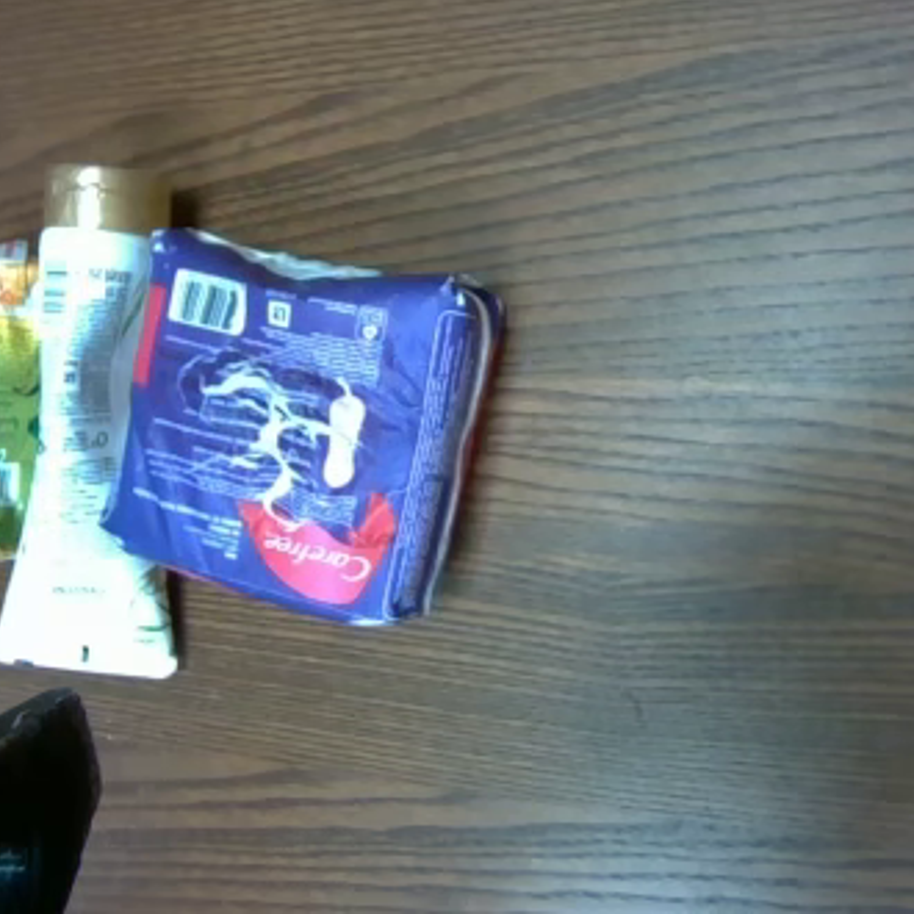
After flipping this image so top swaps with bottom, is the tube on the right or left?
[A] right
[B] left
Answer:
B
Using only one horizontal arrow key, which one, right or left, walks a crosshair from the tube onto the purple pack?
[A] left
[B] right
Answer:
B
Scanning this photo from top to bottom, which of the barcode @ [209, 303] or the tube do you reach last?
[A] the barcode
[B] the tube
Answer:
B
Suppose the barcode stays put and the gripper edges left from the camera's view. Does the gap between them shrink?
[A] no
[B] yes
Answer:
B
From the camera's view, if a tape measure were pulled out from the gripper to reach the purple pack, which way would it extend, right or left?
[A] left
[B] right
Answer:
A
